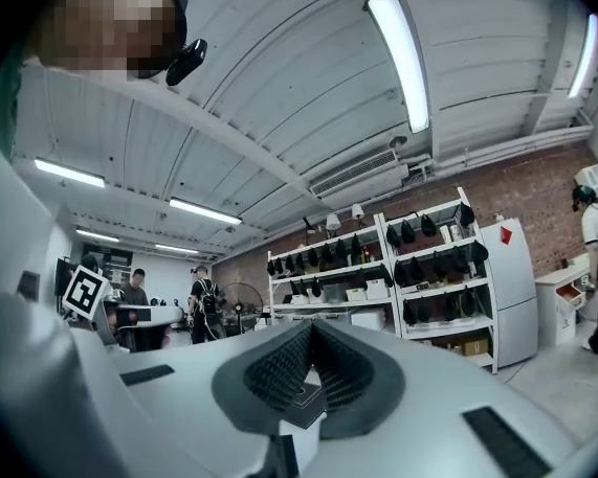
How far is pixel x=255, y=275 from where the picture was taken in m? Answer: 4.53 metres
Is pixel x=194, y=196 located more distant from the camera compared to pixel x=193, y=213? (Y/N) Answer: N
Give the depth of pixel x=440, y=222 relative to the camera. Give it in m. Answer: 1.74 metres
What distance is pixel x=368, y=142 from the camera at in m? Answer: 1.74 metres
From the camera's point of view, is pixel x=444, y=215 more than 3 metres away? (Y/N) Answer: N
